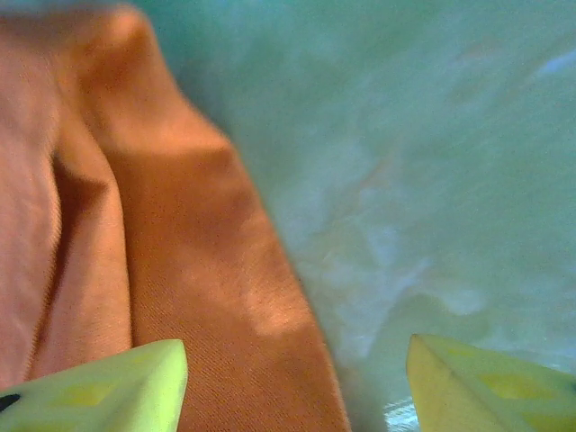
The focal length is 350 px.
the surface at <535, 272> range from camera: 0.107 m
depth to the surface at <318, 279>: 0.135 m
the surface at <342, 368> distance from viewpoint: 0.137 m
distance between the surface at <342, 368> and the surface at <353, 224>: 0.058 m
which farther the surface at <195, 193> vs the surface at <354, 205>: The surface at <195, 193>
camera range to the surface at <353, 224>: 0.127 m
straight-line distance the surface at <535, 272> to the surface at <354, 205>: 0.060 m
